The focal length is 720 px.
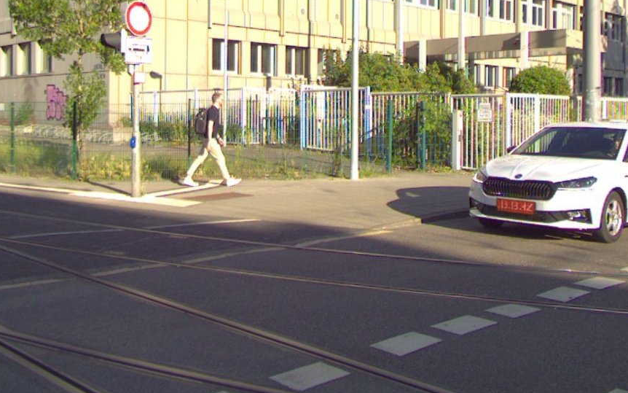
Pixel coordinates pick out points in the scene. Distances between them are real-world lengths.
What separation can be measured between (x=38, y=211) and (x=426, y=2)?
37474 millimetres

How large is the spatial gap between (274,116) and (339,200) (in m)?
13.9

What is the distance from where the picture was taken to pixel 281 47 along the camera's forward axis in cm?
3532

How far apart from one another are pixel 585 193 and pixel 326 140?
13611mm

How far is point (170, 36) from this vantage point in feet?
99.9

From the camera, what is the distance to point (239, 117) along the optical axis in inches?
985

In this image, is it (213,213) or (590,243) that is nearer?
(590,243)

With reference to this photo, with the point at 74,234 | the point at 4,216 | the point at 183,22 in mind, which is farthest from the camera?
the point at 183,22

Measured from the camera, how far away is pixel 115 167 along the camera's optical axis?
16.7 metres

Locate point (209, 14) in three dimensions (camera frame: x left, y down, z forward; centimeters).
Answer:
(472, -787, 3182)

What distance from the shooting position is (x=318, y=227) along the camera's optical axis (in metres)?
9.39

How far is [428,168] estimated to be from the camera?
60.2 ft

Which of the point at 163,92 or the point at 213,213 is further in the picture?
the point at 163,92

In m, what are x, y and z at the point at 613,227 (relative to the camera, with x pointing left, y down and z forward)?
(-3.50, 0.32, 9.09)

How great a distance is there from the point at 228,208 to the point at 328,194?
7.19 ft

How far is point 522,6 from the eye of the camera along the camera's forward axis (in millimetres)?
51920

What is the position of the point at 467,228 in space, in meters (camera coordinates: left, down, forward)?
(-1.96, 0.38, 9.75)

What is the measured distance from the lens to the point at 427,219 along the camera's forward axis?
34.7ft

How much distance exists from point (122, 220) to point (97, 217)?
523 mm

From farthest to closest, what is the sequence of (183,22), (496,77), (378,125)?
(496,77) > (183,22) > (378,125)

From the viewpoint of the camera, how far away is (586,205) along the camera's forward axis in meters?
8.82

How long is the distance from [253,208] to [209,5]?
2262cm
